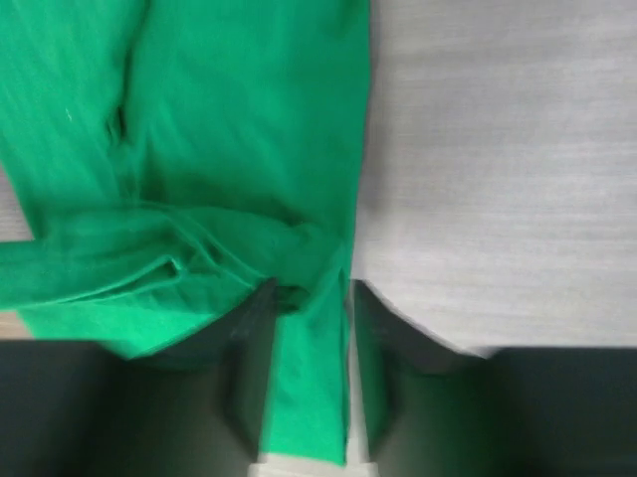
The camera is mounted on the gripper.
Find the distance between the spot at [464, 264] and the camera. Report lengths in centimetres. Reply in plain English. It's about 17.5 cm away.
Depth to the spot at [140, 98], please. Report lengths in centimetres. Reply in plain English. Roughly 16.2 cm from the viewpoint.
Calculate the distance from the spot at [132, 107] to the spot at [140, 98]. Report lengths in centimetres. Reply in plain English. Best guess: 0.6 cm.
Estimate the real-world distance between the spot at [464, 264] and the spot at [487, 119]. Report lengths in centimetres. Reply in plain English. Best guess: 6.4 cm.
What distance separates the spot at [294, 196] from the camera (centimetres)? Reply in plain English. The spot at [294, 196] sits about 16.6 cm away.
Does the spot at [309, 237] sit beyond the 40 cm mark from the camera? No
